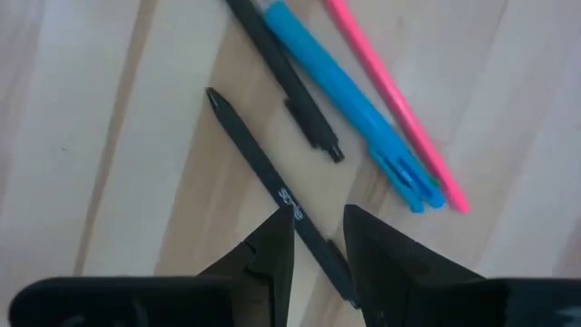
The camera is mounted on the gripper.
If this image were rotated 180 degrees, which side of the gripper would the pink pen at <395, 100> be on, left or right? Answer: left
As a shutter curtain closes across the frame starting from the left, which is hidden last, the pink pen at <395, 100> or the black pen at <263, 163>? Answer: the pink pen
